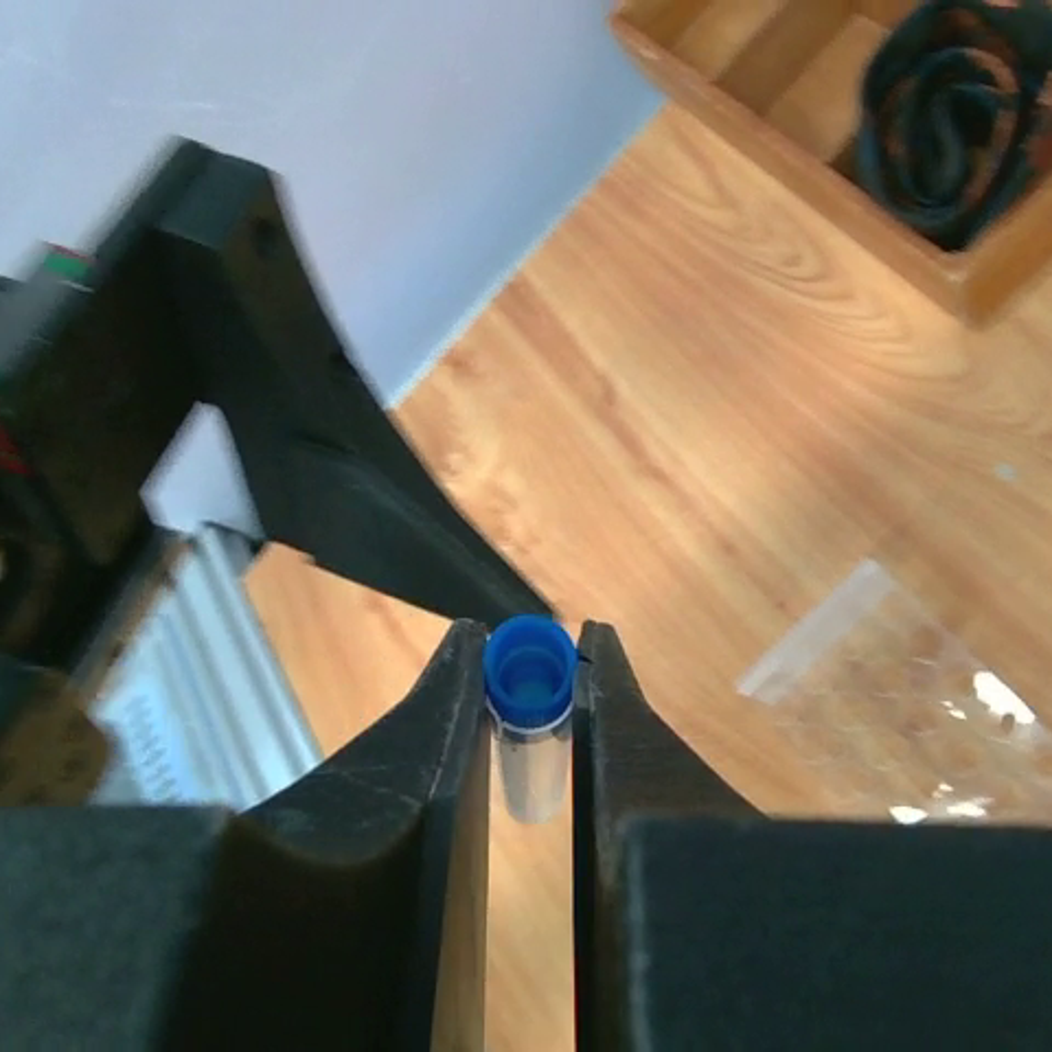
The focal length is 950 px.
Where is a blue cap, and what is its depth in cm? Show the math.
Position in the image: (531, 658)
Edges: (531, 616), (531, 728)
Size in the image = 728 - 616 = 112 px
Real size ~ 1.4 cm
Distance from the camera = focal length * real size / size in the image = 950 * 1.4 / 112 = 11.9 cm
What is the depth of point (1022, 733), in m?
0.35
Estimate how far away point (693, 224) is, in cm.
49.6
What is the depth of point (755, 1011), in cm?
3.0
